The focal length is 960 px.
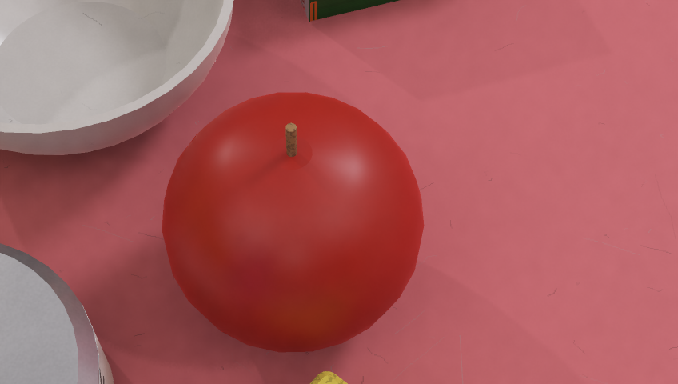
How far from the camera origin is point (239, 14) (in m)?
0.340

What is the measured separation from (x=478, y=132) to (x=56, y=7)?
0.152 metres

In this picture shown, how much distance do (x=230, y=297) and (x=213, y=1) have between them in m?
0.119

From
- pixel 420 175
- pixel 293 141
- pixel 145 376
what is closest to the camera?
pixel 293 141

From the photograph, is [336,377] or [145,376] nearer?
[336,377]

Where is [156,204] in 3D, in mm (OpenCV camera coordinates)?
(-56, 4, 297)

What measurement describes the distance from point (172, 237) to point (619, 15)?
0.628ft

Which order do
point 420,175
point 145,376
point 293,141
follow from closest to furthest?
point 293,141
point 145,376
point 420,175

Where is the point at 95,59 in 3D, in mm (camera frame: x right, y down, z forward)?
(-81, -44, 322)

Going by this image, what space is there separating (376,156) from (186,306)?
79mm

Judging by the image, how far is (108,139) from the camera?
0.276 meters

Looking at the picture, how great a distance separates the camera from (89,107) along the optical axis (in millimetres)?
311

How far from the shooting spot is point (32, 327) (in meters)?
0.236

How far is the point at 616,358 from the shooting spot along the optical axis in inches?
10.75

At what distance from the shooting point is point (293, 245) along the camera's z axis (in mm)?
224

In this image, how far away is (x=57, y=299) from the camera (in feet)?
0.787

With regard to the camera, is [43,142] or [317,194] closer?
[317,194]

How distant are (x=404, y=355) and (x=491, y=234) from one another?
0.049 meters

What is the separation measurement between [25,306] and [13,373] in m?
0.018

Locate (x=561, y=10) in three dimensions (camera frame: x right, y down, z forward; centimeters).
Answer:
(8.0, -6.5, 34.5)

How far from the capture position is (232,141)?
23.5 cm

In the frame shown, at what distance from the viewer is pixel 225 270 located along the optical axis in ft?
0.750

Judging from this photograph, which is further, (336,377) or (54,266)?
(54,266)
